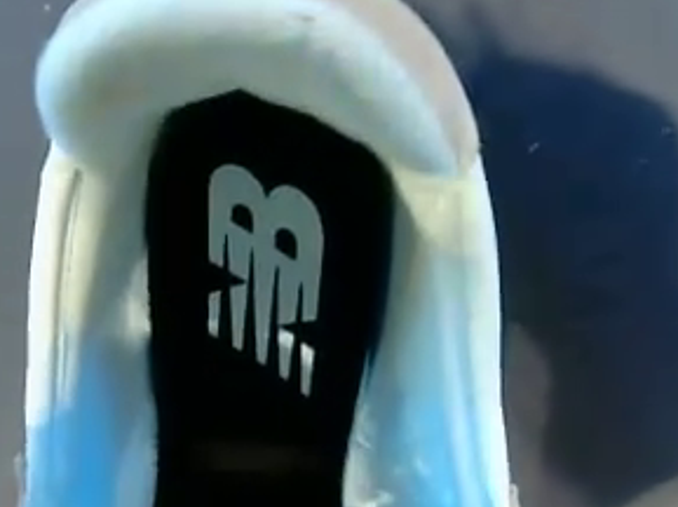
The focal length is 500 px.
The distance between the camera and the black insole at (266,287) comes out to 11.8 centimetres.
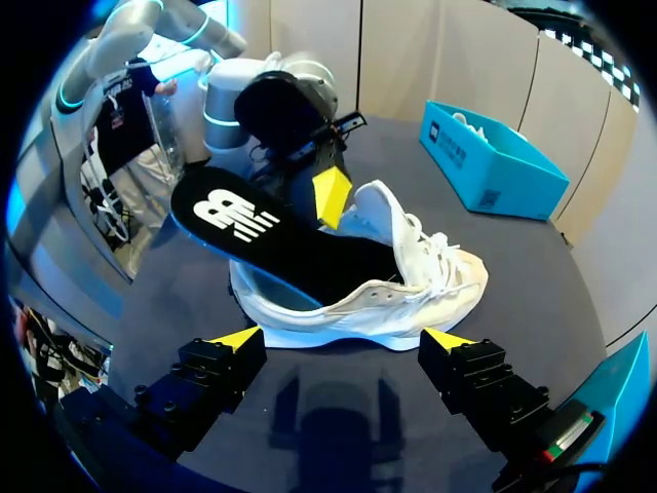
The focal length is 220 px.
The distance between the camera and the surface at (322,316) comes out to 15.7 centimetres.
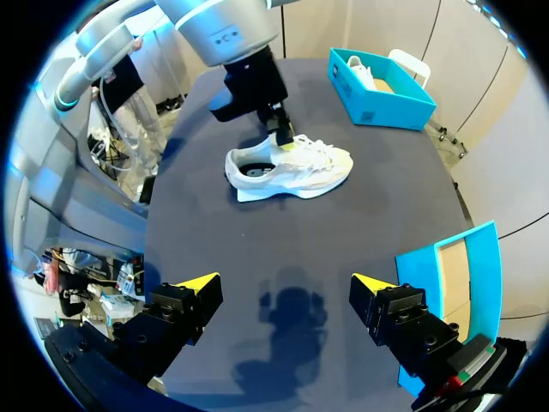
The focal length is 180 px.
The distance between the camera and the shoe at (300,168) comes out to 33.7 centimetres.
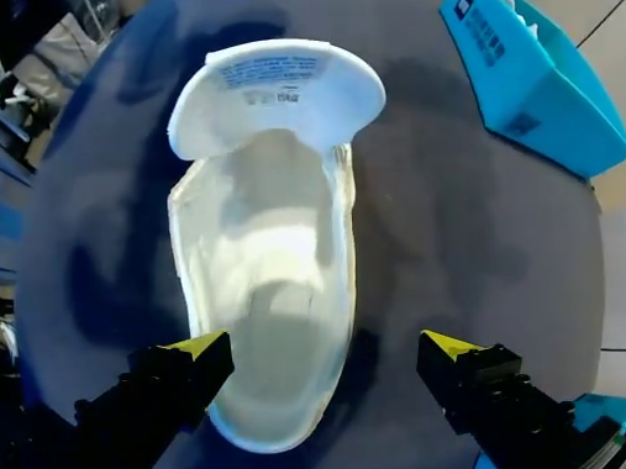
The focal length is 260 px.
The distance between the camera and the surface at (516,226) comes out to 24.0 centimetres.
